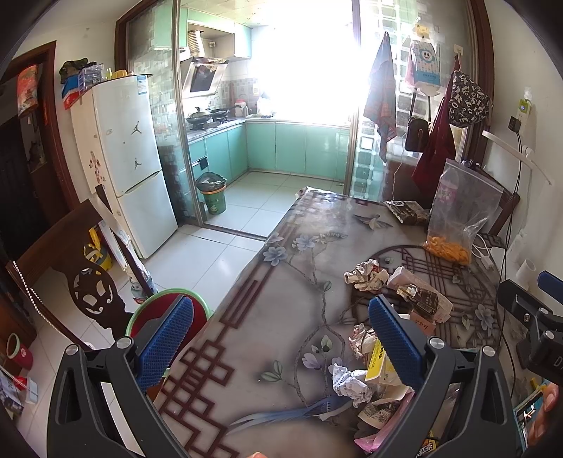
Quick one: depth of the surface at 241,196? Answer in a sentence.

The depth is 2.36 m.

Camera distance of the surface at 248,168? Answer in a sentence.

Its depth is about 2.96 m.

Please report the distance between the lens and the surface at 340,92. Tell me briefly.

Close to 2.26 m.

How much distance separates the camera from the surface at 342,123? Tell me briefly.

Estimated at 2.23 m.

